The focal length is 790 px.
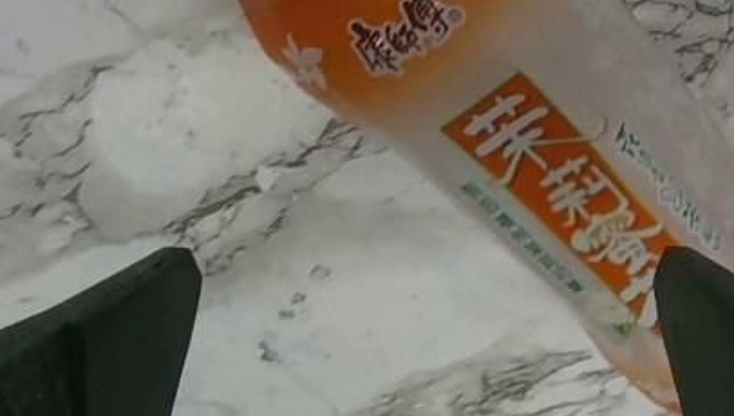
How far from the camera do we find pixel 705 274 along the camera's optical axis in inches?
4.81

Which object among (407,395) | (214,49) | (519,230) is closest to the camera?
(519,230)

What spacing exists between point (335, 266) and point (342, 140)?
1.73 inches

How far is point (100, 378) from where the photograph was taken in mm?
114

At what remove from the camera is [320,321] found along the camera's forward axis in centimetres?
25.6

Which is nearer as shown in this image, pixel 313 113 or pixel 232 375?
pixel 313 113

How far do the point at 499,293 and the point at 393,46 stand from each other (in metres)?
0.135

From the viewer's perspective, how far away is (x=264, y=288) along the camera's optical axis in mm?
248

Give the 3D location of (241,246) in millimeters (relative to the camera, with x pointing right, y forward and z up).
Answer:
(-36, 239, -11)

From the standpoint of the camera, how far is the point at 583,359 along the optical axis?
0.274 meters

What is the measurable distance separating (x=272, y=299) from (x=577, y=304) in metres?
0.102

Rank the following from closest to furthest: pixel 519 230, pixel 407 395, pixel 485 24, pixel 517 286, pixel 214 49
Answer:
pixel 485 24, pixel 519 230, pixel 214 49, pixel 517 286, pixel 407 395

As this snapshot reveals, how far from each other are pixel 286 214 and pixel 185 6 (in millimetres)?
66

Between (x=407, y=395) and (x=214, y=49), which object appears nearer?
(x=214, y=49)

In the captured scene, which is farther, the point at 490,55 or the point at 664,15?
the point at 664,15

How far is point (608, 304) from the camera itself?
182 mm

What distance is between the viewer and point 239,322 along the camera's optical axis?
0.255m

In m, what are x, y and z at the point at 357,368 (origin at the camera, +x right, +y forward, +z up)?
(-0.002, 0.269, -0.053)

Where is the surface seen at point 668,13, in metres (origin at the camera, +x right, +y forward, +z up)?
(0.083, 0.205, 0.053)

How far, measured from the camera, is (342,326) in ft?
0.847

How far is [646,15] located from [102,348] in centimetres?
16.1

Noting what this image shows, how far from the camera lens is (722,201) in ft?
0.576

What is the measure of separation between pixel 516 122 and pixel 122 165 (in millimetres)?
119
